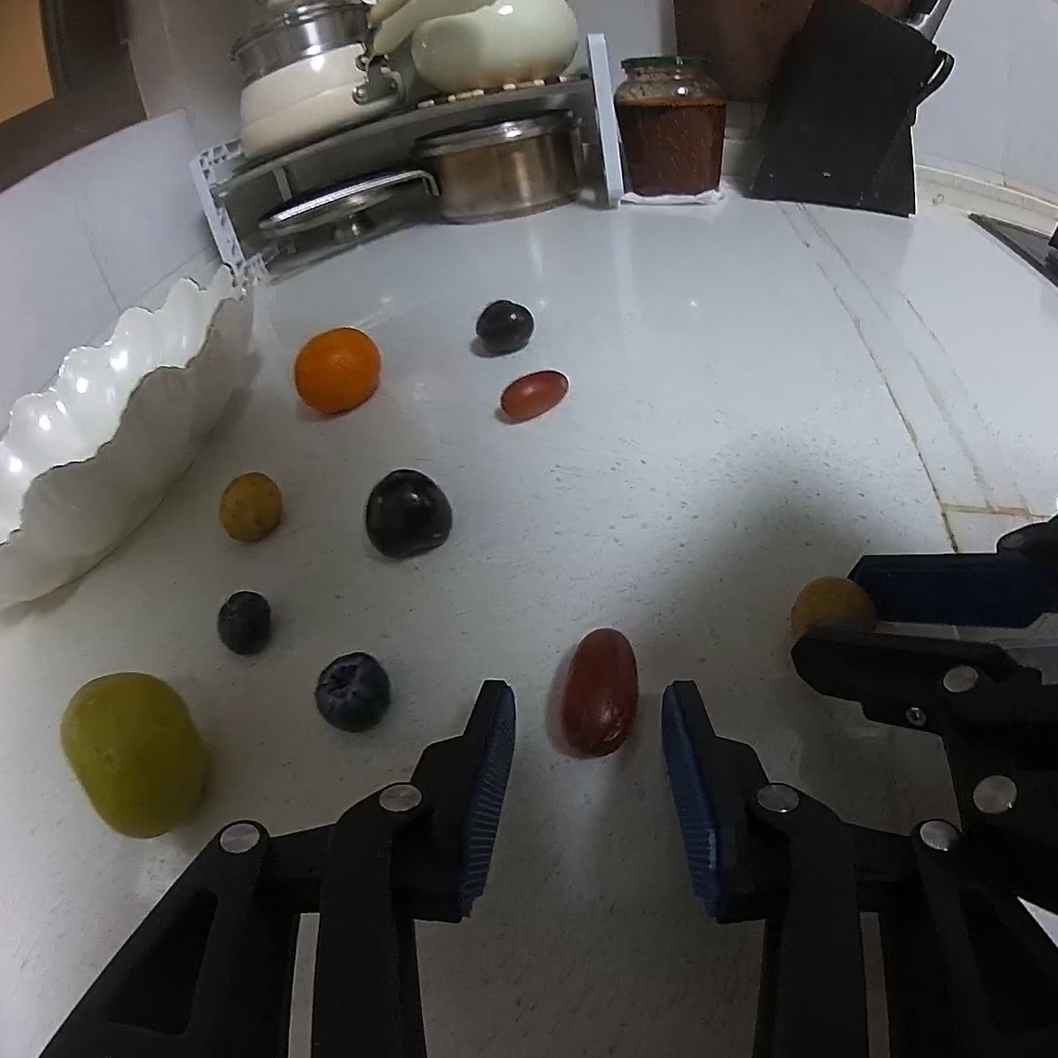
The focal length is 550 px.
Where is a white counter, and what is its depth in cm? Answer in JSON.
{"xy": [728, 450], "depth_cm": 19.6}
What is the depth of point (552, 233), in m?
0.39
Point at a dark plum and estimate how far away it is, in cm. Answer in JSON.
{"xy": [407, 512], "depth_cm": 16.7}
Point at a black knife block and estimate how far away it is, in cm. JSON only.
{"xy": [845, 120], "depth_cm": 33.7}
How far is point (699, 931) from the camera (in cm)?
9.9
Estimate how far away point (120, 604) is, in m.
0.18
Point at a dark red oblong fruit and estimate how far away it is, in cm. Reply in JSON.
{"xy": [599, 703], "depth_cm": 12.4}
